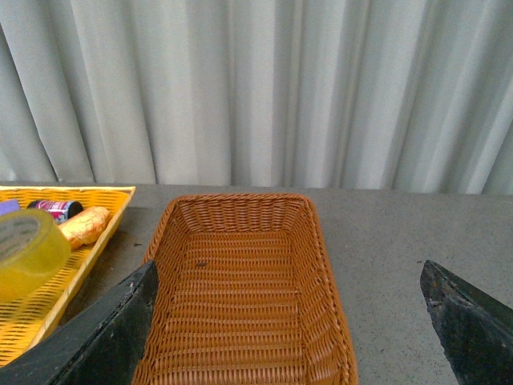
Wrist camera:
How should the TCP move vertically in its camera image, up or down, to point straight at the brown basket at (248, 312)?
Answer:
Down.
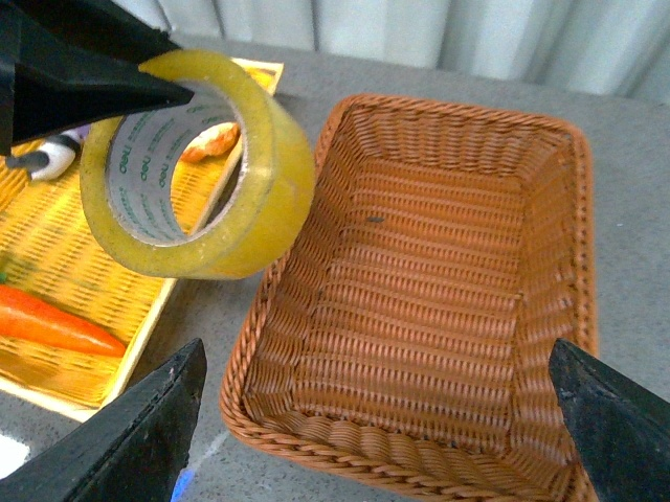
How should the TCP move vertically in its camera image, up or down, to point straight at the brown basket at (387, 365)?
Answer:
Down.
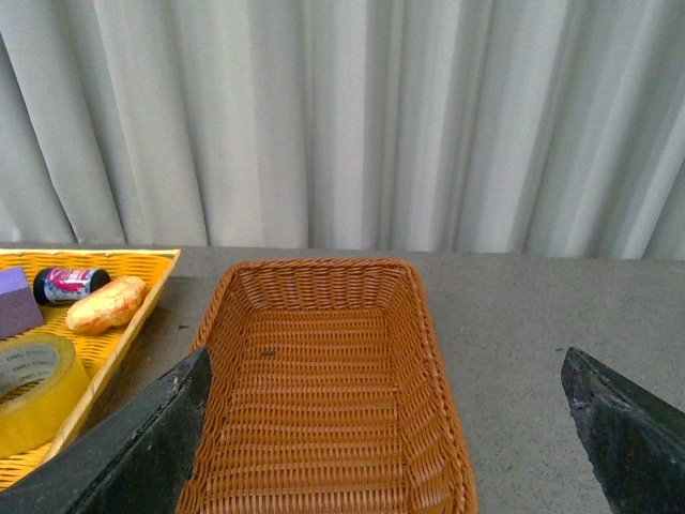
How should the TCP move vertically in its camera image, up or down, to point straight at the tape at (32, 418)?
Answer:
Down.
